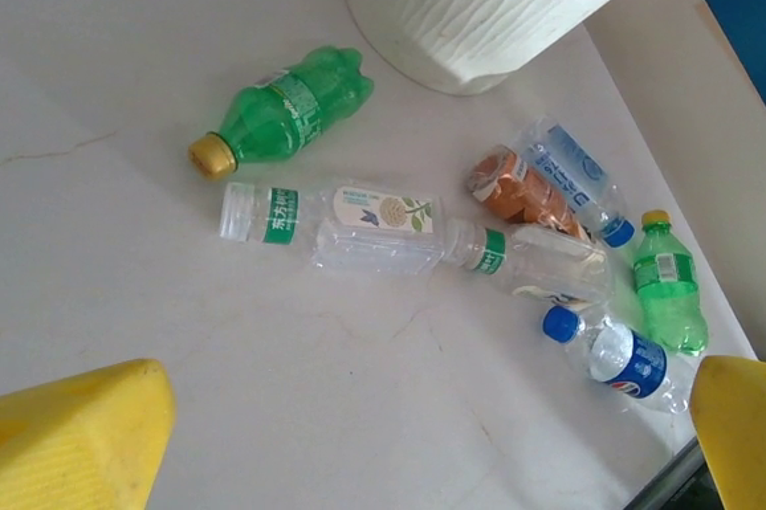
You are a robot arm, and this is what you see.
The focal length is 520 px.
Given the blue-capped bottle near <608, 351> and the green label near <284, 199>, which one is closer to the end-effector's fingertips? The green label.
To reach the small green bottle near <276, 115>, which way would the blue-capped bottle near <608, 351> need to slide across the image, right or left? Left.
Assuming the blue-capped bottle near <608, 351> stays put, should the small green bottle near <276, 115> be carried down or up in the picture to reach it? Down.
